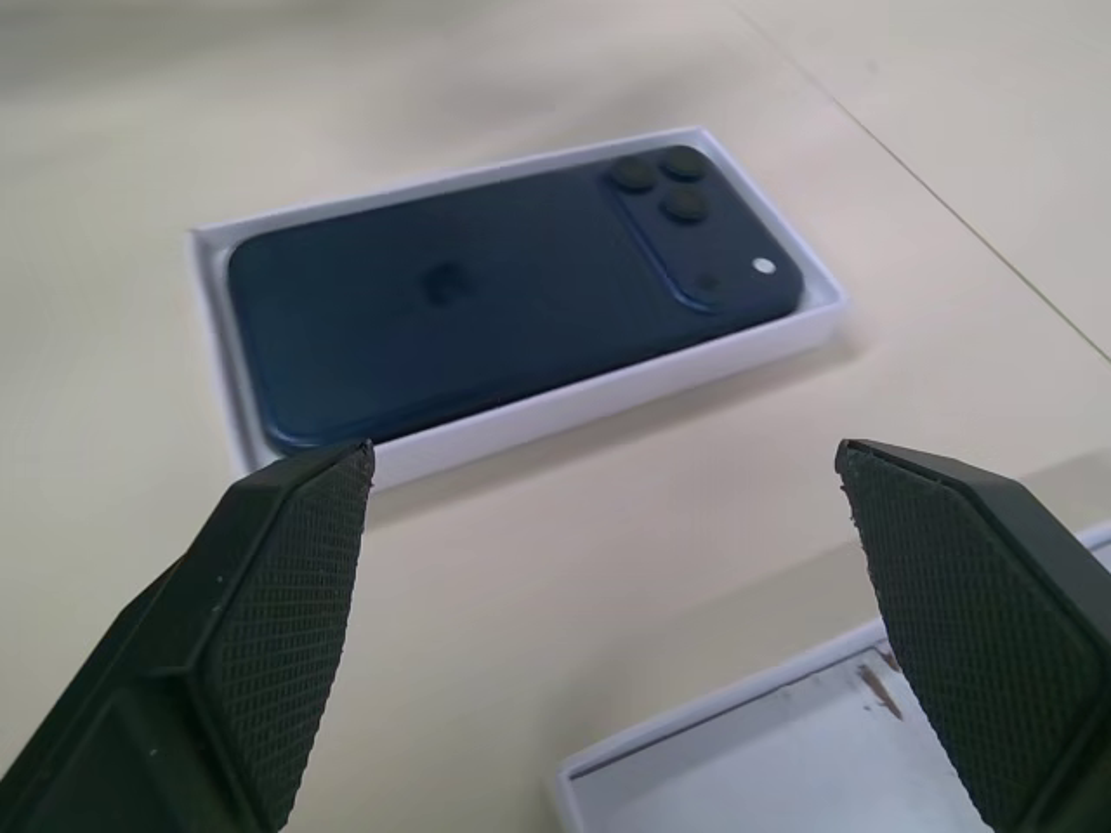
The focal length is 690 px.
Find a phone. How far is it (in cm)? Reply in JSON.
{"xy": [403, 320], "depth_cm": 19.4}
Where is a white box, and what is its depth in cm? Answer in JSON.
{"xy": [445, 446], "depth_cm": 17.5}
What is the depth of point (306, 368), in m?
0.18
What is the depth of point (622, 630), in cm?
15.4
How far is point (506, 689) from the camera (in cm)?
14.4
